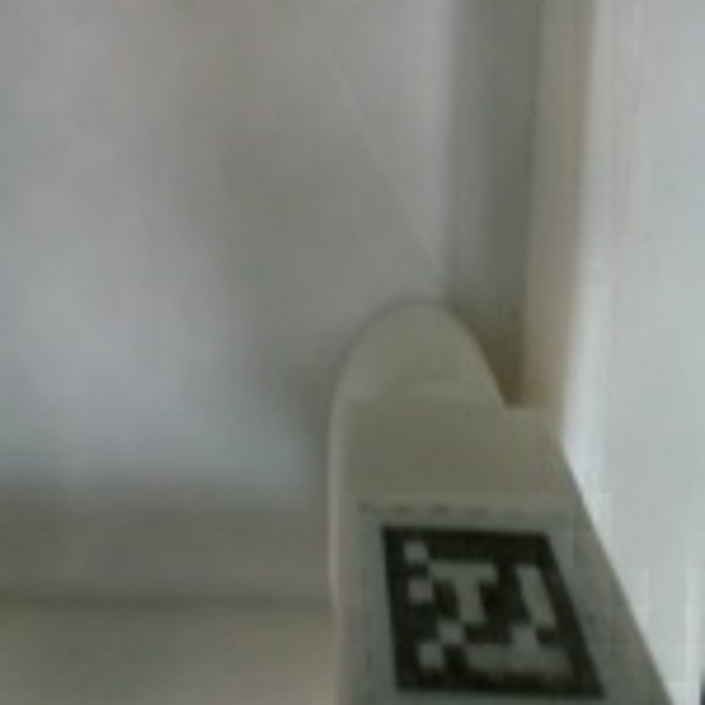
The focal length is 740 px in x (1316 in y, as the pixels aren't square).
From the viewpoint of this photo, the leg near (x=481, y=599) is 7.9 cm away.
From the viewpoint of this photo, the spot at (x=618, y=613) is 7.7 cm away.
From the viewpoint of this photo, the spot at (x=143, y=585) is 14.0 cm away.
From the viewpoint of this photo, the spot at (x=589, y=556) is 8.4 cm away.
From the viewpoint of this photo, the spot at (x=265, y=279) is 13.2 cm away.
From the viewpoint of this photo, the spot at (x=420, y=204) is 13.0 cm away.
